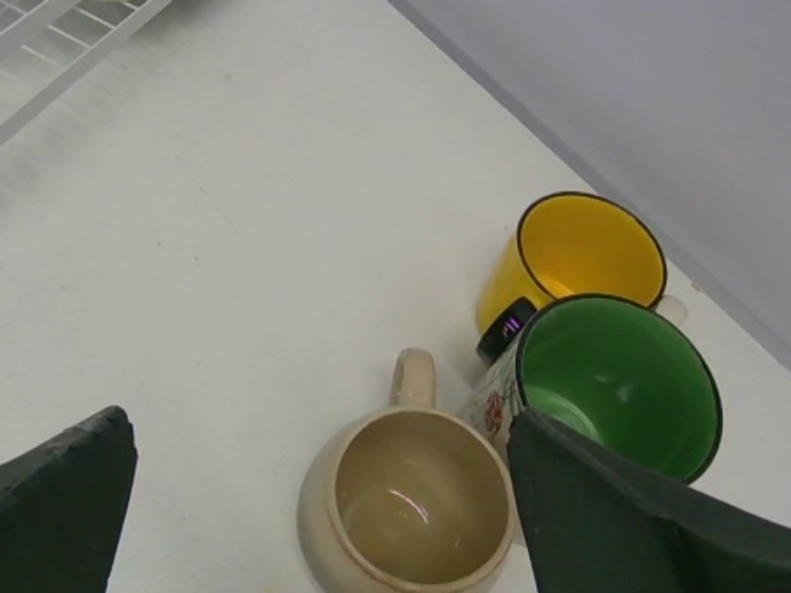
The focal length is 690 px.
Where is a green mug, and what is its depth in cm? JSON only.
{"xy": [597, 362], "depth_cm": 37.6}
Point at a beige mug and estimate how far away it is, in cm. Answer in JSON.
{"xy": [409, 525], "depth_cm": 37.0}
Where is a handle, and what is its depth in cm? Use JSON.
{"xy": [414, 376], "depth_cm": 34.6}
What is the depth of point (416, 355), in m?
0.356
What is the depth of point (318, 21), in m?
0.580
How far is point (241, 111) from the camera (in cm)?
51.7
